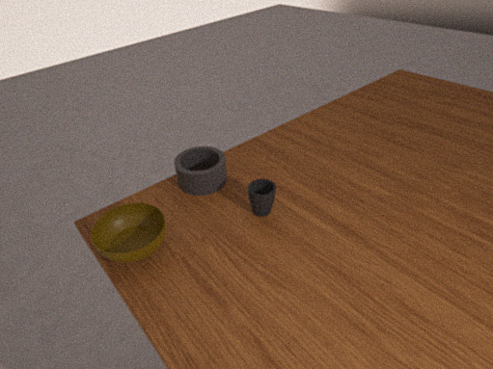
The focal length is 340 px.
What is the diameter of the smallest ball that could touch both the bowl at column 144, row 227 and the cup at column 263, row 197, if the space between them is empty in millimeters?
141

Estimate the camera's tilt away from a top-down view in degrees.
53

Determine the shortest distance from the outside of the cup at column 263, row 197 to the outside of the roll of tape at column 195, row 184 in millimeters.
76

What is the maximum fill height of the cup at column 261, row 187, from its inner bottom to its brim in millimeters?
46

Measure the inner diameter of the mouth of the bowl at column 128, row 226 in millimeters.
112

